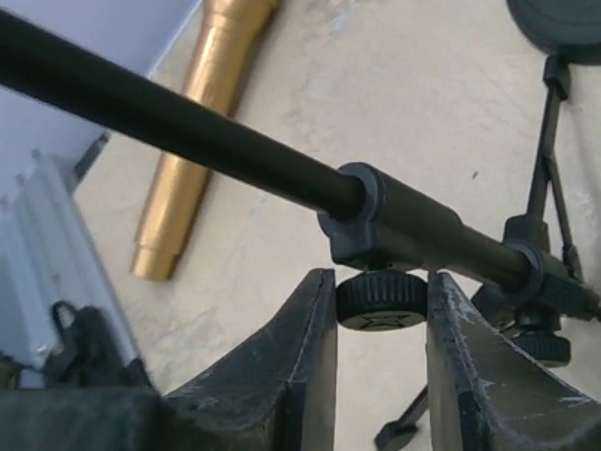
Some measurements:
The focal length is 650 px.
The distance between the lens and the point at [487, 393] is 3.0in.
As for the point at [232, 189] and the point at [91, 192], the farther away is the point at [91, 192].
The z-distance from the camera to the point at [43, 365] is 20.0in.
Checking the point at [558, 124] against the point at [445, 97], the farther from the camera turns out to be the point at [445, 97].
